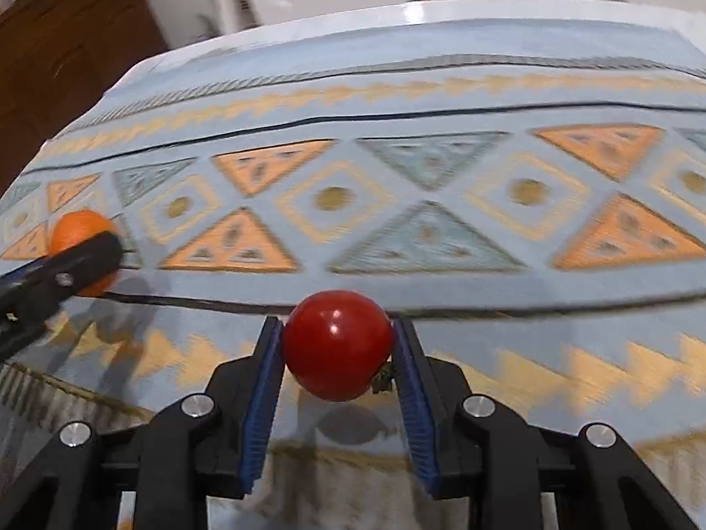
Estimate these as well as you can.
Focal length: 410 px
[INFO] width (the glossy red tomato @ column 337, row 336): 2.9 cm
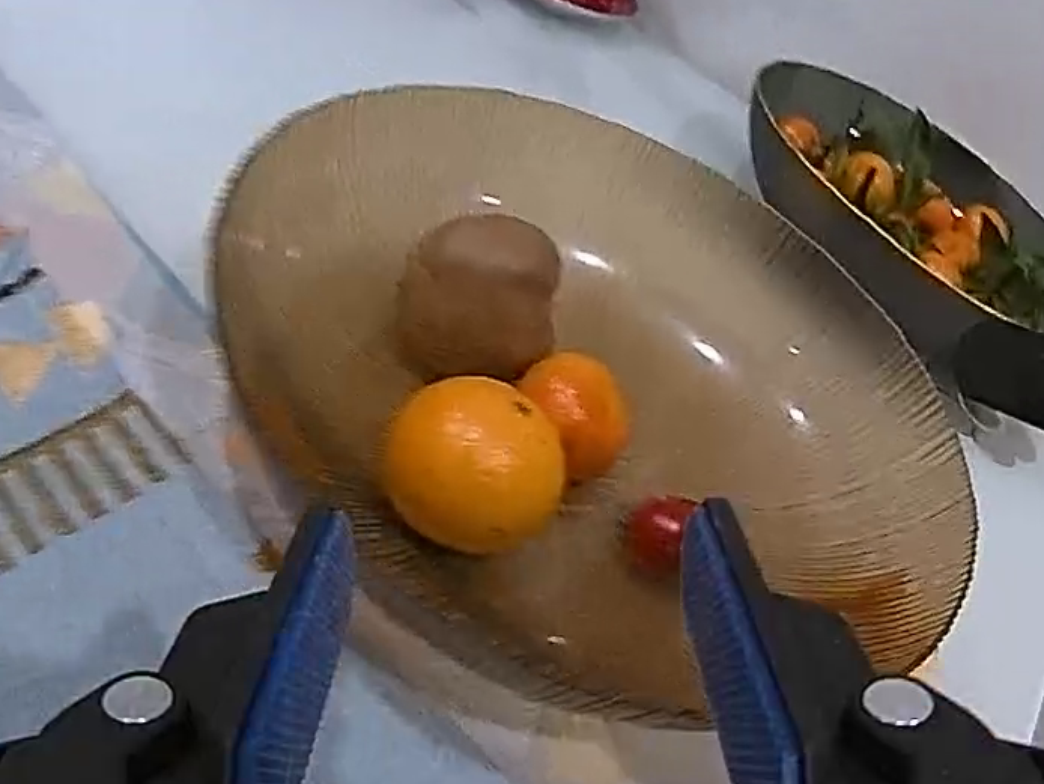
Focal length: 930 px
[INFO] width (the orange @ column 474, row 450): 5.4 cm
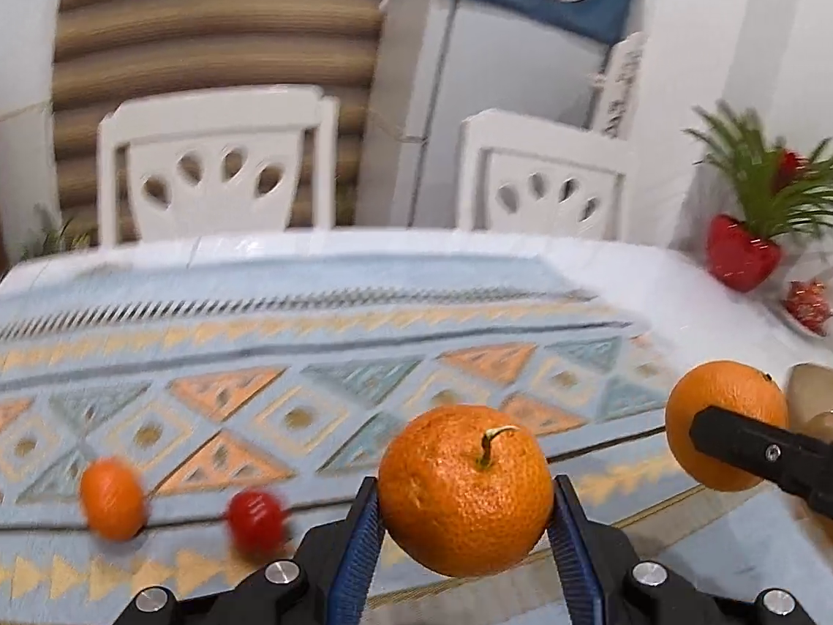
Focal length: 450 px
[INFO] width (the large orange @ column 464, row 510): 4.3 cm
